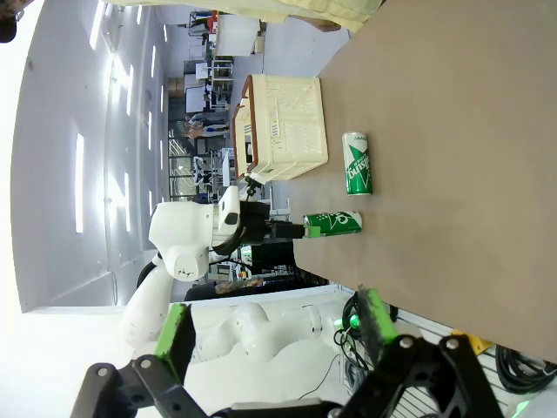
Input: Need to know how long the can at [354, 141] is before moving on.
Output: ~127 mm
